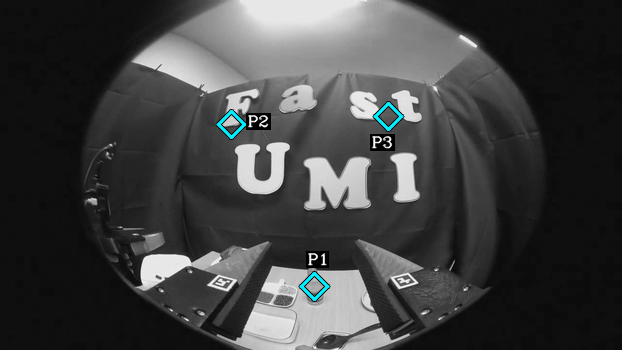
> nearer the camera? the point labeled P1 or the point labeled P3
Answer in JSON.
{"value": "point labeled P1"}
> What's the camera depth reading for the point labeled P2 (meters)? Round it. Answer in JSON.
{"value_m": 0.83}
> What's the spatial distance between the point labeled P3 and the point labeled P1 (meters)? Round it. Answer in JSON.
{"value_m": 0.97}
